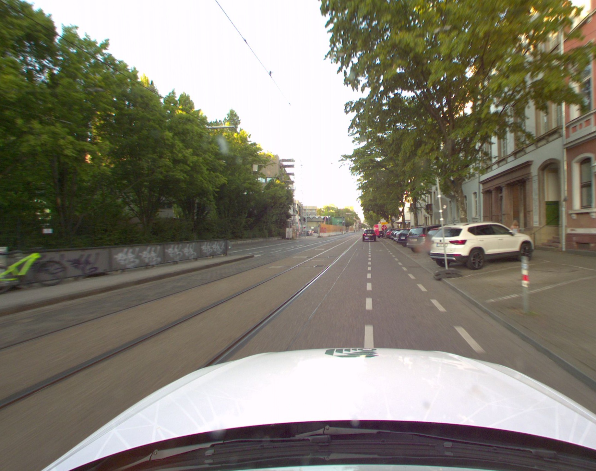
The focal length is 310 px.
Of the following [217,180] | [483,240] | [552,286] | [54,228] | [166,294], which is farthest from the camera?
[217,180]

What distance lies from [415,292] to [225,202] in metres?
33.7

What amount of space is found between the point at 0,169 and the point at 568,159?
25750mm

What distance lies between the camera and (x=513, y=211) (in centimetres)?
1800

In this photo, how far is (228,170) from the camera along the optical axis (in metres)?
38.0

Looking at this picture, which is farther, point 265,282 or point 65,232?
point 65,232

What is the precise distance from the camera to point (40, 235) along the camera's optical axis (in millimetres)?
21264

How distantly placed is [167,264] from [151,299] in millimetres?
7055

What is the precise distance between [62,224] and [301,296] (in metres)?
20.5

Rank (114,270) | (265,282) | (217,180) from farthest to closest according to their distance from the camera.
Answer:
(217,180), (114,270), (265,282)

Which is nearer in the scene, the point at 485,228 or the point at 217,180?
the point at 485,228

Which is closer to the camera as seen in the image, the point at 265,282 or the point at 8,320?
the point at 8,320

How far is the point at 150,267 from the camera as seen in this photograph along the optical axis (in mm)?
13185

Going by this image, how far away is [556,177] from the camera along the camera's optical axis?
14.1 meters

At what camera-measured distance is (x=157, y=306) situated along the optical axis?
266 inches

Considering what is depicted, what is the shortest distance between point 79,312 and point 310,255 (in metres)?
12.4

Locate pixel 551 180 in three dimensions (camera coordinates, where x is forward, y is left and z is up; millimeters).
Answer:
(14146, -12895, 2748)

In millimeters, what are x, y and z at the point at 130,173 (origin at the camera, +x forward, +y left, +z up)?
(23766, 11238, 4240)

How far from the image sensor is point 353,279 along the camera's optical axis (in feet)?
29.9

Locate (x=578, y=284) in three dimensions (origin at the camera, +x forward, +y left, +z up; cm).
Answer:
(621, -632, -111)

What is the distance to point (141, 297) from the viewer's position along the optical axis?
783 centimetres

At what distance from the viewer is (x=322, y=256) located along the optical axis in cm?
1704

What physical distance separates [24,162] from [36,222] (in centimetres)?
593
